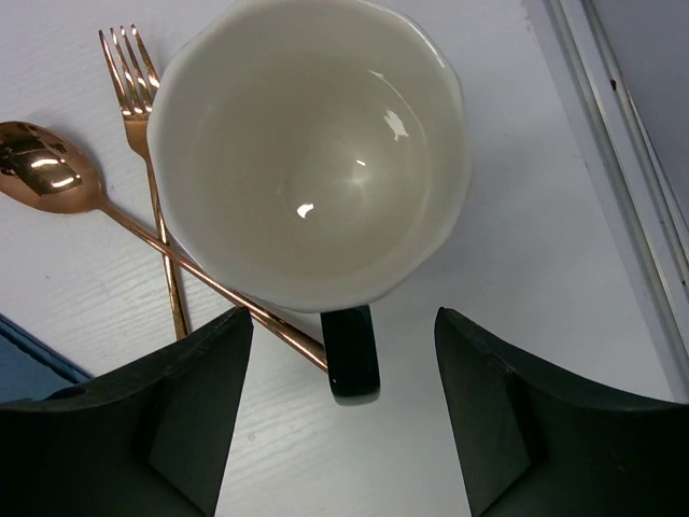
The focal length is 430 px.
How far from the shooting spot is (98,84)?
21.5cm

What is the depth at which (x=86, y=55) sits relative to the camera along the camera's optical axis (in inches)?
8.43

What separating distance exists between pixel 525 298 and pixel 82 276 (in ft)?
0.764

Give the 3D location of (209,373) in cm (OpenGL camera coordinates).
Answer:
(-3.2, -2.9, -10.4)

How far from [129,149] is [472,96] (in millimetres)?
179

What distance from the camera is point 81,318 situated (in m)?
0.220

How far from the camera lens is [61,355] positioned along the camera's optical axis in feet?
0.727

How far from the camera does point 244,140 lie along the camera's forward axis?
120 millimetres

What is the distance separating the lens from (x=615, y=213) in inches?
9.00

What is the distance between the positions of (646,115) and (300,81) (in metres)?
0.219

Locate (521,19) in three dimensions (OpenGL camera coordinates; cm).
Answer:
(9.4, 12.3, -21.7)

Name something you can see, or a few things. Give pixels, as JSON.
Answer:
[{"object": "cup", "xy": [307, 151]}]

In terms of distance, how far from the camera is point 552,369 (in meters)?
0.088

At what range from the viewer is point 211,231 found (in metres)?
0.113

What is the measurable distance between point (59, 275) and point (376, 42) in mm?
201

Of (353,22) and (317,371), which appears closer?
(353,22)

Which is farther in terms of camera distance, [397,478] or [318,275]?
[397,478]

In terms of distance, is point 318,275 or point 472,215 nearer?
point 318,275
